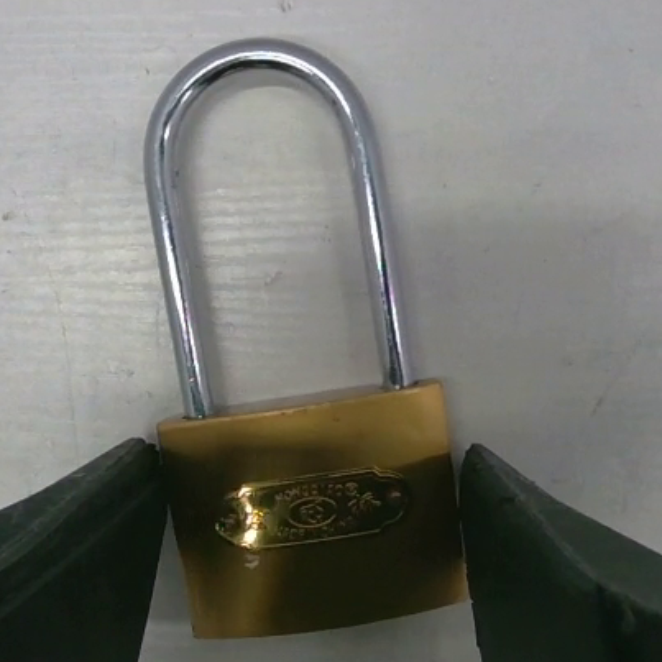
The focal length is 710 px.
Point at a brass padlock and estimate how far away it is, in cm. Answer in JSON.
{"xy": [312, 482], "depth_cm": 13.7}
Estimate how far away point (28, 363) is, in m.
0.149
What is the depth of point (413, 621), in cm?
15.5
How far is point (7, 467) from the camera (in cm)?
15.2
